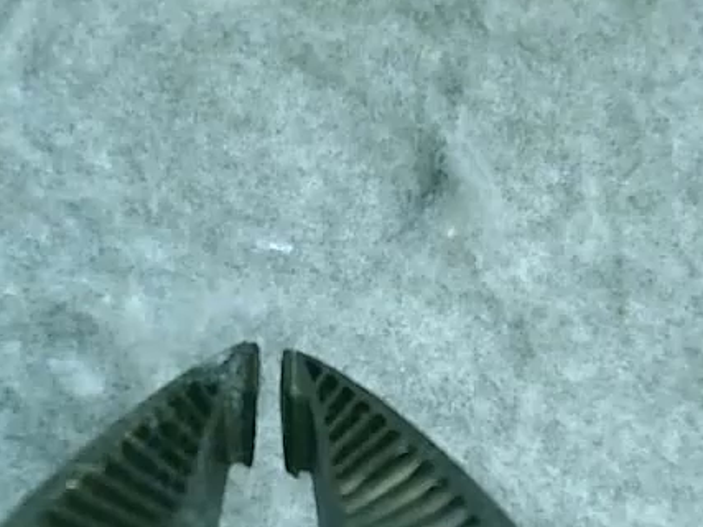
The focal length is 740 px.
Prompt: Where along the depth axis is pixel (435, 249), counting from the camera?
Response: 0.16m

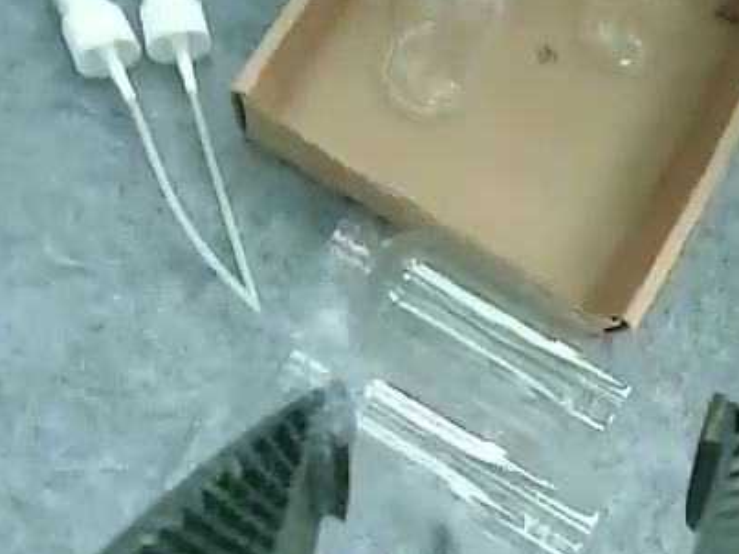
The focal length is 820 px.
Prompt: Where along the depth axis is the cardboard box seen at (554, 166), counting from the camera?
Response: 0.31m

